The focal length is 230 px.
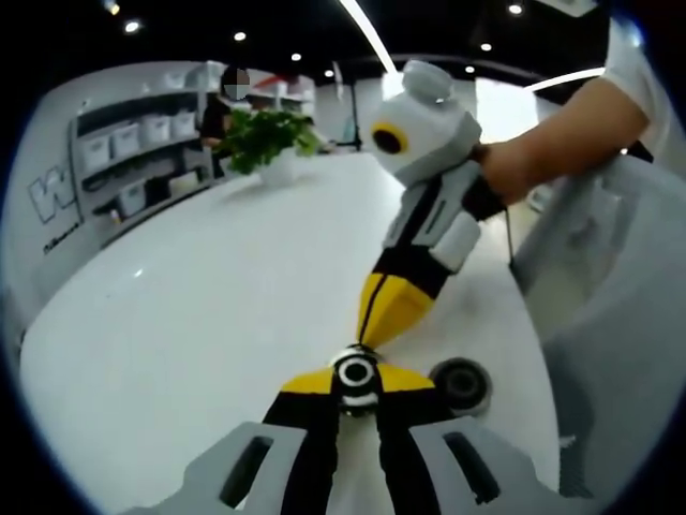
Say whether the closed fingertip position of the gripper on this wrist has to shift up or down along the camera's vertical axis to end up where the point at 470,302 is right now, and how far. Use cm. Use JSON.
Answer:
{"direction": "up", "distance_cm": 2.3}

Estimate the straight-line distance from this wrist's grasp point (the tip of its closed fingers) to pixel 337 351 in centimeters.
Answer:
4.7

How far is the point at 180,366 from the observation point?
0.141 metres

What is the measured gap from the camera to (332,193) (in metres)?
0.552

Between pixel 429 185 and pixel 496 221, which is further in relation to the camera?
pixel 496 221

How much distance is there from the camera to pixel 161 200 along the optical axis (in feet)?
5.148

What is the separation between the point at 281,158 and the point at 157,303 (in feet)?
1.986

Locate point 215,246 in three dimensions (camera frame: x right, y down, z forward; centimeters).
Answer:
(-23.3, -3.1, 34.5)

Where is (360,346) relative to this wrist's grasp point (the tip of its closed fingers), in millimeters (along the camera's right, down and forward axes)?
(3, -5, 28)

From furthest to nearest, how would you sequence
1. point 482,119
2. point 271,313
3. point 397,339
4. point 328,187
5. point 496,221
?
point 482,119
point 328,187
point 496,221
point 271,313
point 397,339

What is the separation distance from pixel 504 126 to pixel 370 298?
5434 mm

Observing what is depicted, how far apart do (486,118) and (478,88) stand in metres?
0.716

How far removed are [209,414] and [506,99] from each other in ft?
18.831

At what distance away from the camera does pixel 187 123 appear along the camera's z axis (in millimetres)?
1449

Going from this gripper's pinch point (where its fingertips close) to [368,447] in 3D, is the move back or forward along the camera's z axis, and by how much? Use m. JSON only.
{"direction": "back", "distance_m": 0.019}

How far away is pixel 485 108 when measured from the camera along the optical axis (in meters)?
3.359

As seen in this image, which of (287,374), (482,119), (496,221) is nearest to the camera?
(287,374)

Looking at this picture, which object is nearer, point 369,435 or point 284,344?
point 369,435

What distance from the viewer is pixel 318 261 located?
273mm

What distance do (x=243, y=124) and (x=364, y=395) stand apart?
2.698ft

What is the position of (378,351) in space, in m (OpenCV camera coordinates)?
(0.021, 0.064, 0.157)

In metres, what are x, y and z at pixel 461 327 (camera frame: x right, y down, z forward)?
(0.091, 0.052, 0.167)

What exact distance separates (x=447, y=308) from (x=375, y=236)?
163 mm

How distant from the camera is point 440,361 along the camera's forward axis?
0.143 meters

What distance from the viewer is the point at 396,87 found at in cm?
376.4

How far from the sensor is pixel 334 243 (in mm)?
312
